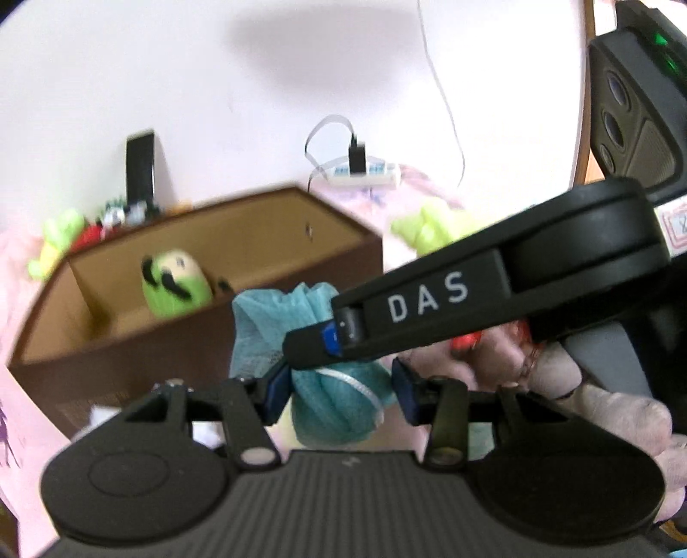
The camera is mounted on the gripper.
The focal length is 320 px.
Operator: Compute the norm of the vector from the spot at x=323, y=137 to the brown cardboard box at x=179, y=345. Give it in inches. Answer in JSON.
Robot: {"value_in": 27.1}
Operator: Figure out whether the spot at x=155, y=299 or the brown cardboard box at x=179, y=345 is nearer the camera. Answer in JSON.
Robot: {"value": "brown cardboard box at x=179, y=345"}
Operator: Depth check: which is nearer the camera, the spot at x=494, y=190 or the spot at x=150, y=205? Answer in JSON.
Robot: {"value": "spot at x=150, y=205"}
Operator: Which sits closer to the camera, the spot at x=190, y=156 or the spot at x=113, y=325, in this frame? Answer in JSON.
Robot: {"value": "spot at x=113, y=325"}
Operator: Tell me the distance between the camera and the spot at x=323, y=137. Give it in inches. Answer in JSON.
Robot: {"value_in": 29.0}
